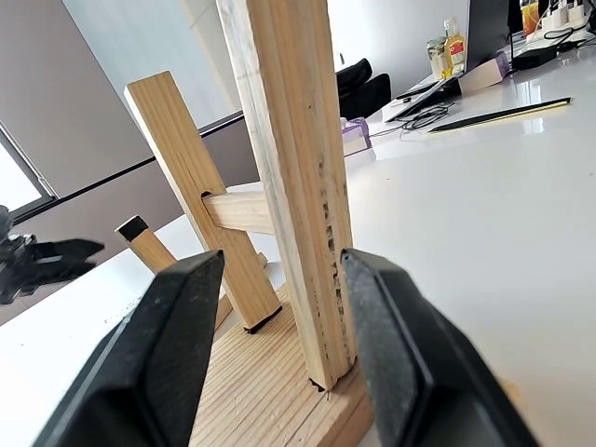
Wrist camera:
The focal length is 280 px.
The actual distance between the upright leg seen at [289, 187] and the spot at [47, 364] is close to 47.6 centimeters.
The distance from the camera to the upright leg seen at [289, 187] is 11.3 centimeters.
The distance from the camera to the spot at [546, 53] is 71.8 centimeters.
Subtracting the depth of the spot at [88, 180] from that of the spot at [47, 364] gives -81.2 centimeters.
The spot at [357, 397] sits 15.9 centimeters from the camera.
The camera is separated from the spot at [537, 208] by 25.8 centimeters.
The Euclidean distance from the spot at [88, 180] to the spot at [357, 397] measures 141.3 centimeters.
